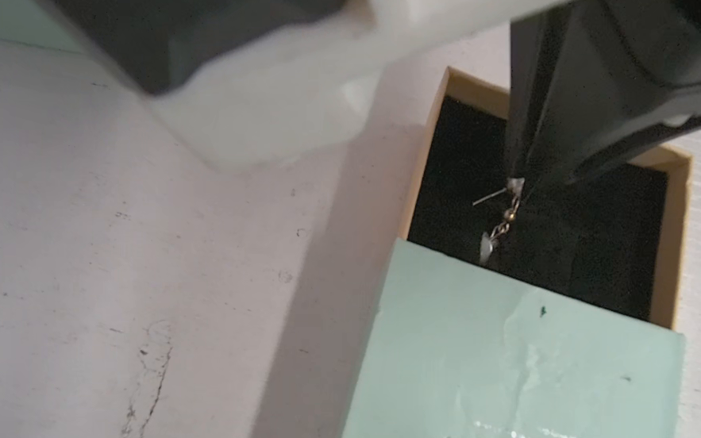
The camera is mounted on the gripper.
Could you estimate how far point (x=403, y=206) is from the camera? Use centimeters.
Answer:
Around 18.2 centimeters.
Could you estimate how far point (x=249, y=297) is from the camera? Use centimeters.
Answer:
Around 17.5 centimeters.
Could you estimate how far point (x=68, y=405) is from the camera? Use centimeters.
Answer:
Around 15.8 centimeters.
